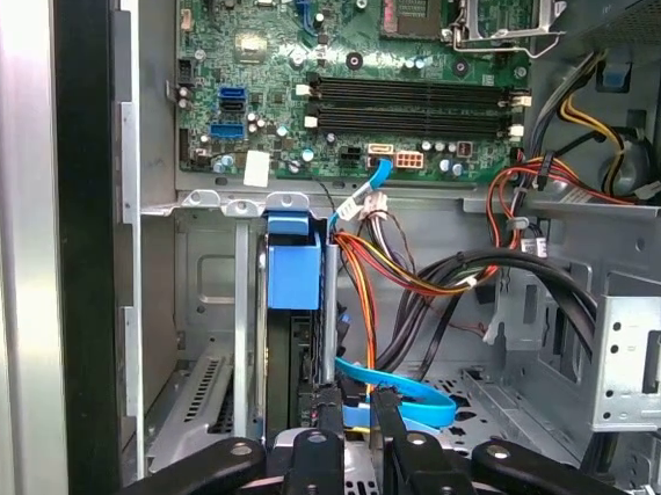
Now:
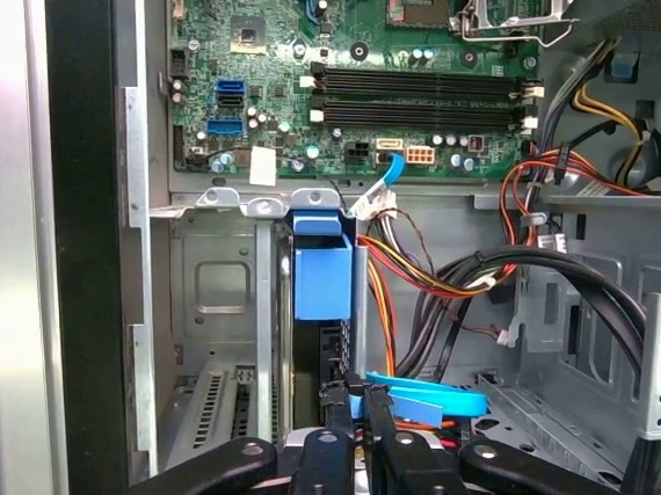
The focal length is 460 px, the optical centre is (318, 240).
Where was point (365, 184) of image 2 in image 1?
[357, 186]
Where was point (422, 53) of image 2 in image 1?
[414, 63]
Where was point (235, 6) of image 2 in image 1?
[239, 19]
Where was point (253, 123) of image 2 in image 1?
[252, 128]
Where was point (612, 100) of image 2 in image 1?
[600, 110]
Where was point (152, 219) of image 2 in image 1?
[143, 216]
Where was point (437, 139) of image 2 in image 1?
[427, 145]
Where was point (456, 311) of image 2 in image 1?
[443, 309]
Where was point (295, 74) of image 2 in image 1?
[293, 82]
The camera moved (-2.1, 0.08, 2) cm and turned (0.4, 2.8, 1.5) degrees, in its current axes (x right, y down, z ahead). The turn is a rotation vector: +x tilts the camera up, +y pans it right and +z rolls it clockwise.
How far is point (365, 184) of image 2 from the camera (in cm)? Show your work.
In image 1: (357, 186)
Lens distortion: small
Corrected for the turn = (357, 186) rotated by (-0.4, -2.8, -1.5) degrees = (333, 189)
Parallax in x = 333 − 365 = -32 px
Pixels from centre = 333 − 318 = 15 px
Depth = (focal length × move right − pixels from centre × move ahead) ÷ parallax = (460 × (-2.1) − 15 × 2) ÷ (-32) = (-966 − 30) ÷ (-32) = -996 ÷ (-32) = 31.1 cm
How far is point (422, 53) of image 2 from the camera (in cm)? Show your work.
In image 1: (414, 63)
Lens distortion: small
Corrected for the turn = (414, 63) rotated by (-0.4, -2.8, -1.5) degrees = (386, 66)
Parallax in x = 386 − 422 = -36 px
Pixels from centre = 386 − 318 = 68 px
Depth = (focal length × move right − pixels from centre × move ahead) ÷ parallax = (460 × (-2.1) − 68 × 2) ÷ (-36) = (-966 − 136) ÷ (-36) = -1102 ÷ (-36) = 30.6 cm
